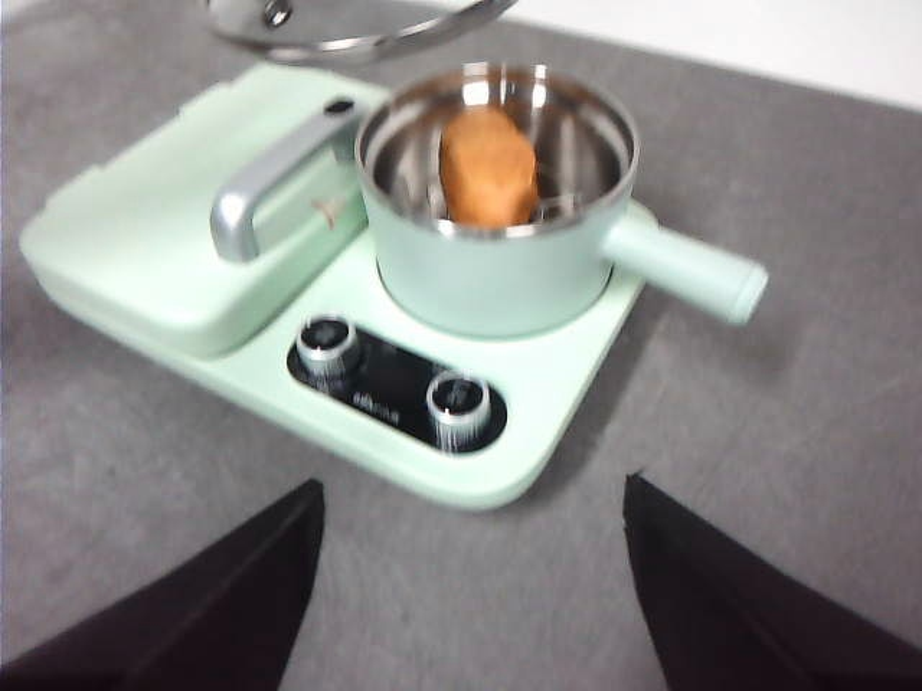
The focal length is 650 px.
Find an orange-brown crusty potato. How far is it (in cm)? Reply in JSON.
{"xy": [487, 164], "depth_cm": 35.0}
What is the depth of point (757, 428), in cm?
40.7
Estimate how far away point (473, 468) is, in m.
0.330
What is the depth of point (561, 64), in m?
0.691
